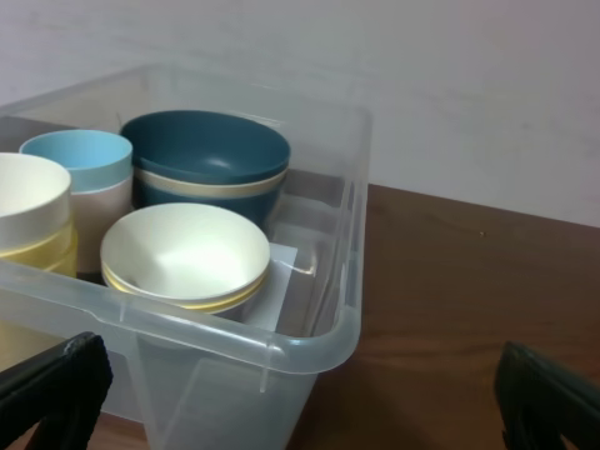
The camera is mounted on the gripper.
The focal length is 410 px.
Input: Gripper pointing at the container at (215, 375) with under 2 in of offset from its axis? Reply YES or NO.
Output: NO
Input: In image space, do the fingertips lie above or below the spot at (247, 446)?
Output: above
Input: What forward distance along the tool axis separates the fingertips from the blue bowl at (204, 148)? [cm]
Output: 39.1 cm
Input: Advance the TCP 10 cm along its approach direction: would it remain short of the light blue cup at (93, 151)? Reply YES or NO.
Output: YES
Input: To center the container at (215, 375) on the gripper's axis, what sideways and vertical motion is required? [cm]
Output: 3.7 cm to the left, then 6.8 cm down
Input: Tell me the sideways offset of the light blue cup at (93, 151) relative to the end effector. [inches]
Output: 6.6 in to the left
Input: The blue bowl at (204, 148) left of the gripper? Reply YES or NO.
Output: YES
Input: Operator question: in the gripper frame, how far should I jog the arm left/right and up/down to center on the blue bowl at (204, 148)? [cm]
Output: 10.9 cm to the left, then 4.4 cm down
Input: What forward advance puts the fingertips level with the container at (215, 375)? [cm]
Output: 6.6 cm
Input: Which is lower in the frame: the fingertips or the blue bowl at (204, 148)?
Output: the fingertips
